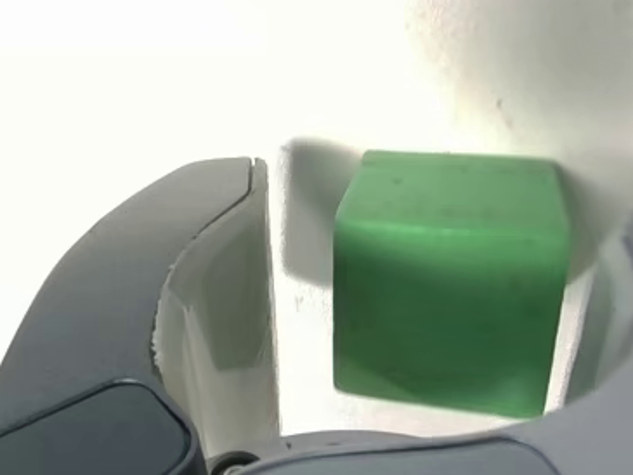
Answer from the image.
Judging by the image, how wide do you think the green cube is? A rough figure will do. About 4 centimeters
